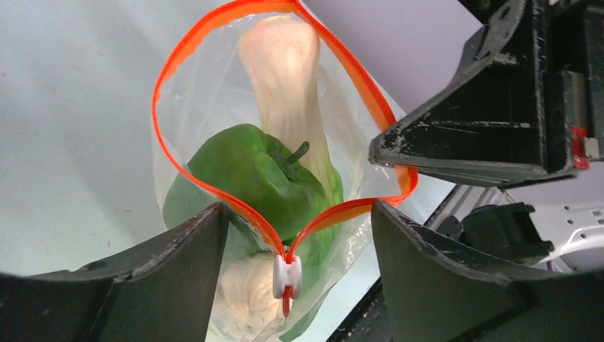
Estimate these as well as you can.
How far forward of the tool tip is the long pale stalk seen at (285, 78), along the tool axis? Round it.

Close to 7 centimetres.

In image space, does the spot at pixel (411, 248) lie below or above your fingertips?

In the image, the spot at pixel (411, 248) is below the fingertips.

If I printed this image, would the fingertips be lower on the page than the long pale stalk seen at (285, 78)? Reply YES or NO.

YES.

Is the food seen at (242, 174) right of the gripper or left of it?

It's left for the food seen at (242, 174).

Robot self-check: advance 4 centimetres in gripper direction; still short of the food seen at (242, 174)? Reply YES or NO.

NO

